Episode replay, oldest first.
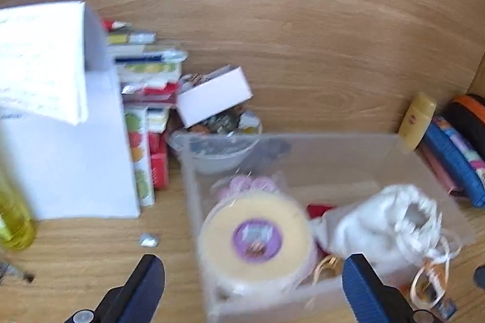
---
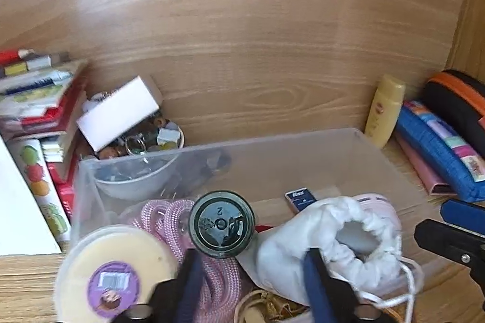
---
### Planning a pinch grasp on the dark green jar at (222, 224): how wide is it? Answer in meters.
The true width of the dark green jar at (222, 224) is 0.040 meters.

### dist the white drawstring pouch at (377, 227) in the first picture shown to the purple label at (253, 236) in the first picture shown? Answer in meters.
The purple label at (253, 236) in the first picture shown lies at a distance from the white drawstring pouch at (377, 227) in the first picture shown of about 0.104 meters.

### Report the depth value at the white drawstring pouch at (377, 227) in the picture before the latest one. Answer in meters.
The camera is separated from the white drawstring pouch at (377, 227) in the picture before the latest one by 0.210 meters.

